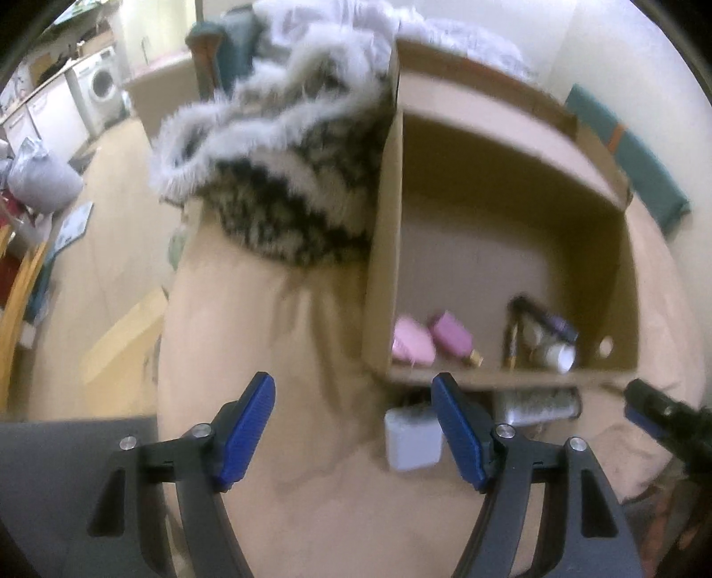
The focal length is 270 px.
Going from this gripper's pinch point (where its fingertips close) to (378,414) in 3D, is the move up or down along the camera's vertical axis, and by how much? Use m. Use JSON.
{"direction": "down", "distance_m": 0.055}

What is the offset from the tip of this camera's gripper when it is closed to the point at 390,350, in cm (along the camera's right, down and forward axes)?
(1.9, -1.1, 0.5)

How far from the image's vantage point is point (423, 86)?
20.6 centimetres

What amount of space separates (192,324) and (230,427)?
0.612ft

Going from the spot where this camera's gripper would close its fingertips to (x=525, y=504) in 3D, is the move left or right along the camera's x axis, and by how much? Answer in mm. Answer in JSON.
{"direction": "right", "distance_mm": 41}

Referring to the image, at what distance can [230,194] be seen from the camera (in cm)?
24.0

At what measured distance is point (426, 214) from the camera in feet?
0.861

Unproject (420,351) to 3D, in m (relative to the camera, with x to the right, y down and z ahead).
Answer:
(0.056, 0.040, 0.219)

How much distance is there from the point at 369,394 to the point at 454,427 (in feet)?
0.443

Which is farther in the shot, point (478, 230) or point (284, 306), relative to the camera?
point (478, 230)

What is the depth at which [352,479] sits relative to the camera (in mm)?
181

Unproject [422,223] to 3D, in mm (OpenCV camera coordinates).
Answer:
(70, -79, 260)

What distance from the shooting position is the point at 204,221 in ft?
0.917

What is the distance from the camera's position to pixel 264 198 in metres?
0.229

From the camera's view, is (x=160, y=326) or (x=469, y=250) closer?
(x=469, y=250)

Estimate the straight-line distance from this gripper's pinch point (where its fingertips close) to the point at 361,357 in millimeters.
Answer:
96

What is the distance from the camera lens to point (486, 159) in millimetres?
192

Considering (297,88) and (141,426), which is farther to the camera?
(297,88)

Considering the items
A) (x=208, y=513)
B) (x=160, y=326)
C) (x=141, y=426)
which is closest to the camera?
(x=208, y=513)

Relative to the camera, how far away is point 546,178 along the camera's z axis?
0.625 ft

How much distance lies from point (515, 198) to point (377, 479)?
0.975 ft

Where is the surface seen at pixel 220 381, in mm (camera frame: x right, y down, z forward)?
(-110, 66, 204)

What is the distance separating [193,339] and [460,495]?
27.4cm

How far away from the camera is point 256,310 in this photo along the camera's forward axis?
0.235m

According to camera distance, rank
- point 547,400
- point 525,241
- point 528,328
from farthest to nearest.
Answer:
point 525,241 → point 528,328 → point 547,400

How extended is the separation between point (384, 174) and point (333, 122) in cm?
7.7

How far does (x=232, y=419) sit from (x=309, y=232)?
200 mm
